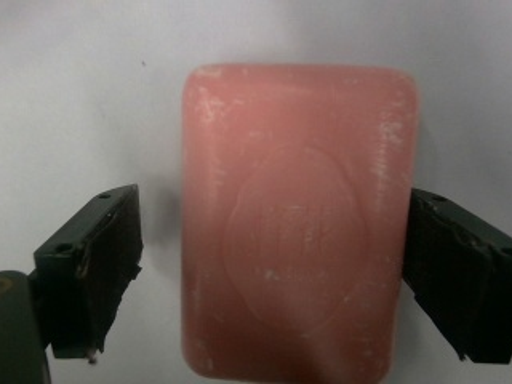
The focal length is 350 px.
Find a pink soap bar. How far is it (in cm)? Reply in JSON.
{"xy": [300, 132], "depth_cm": 7.4}
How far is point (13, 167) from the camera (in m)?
0.11
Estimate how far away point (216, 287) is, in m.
0.08
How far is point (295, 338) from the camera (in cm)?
8.0
